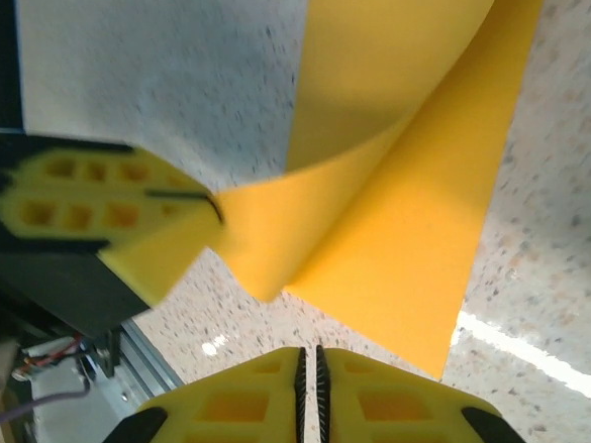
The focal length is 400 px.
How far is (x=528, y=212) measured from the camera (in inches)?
4.73

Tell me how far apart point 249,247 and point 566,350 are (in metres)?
0.11

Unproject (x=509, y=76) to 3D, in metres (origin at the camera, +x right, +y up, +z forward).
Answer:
(0.066, 0.045, 0.119)

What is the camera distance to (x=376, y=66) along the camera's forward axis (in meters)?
0.15

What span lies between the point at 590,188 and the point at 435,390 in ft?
0.27

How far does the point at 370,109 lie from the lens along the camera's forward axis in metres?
0.16

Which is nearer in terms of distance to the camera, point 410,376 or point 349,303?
point 410,376

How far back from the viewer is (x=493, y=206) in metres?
0.13

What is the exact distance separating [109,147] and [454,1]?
129 mm

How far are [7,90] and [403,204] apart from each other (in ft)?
2.20

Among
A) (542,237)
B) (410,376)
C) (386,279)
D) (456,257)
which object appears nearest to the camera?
(410,376)

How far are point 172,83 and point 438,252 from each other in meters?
0.21

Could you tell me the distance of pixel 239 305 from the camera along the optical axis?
24.1 centimetres

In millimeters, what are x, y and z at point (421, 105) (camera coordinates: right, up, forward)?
(45, 42, 140)

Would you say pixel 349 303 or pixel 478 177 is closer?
pixel 478 177

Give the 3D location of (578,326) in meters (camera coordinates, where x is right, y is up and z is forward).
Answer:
(0.084, -0.031, 0.114)

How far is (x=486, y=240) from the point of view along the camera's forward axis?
0.13 metres

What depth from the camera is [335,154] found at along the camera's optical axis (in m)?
0.17

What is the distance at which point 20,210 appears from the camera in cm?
11.9

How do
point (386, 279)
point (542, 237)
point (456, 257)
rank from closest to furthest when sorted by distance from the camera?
point (542, 237), point (456, 257), point (386, 279)

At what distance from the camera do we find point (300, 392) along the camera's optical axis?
0.07m

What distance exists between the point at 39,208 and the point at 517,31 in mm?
155
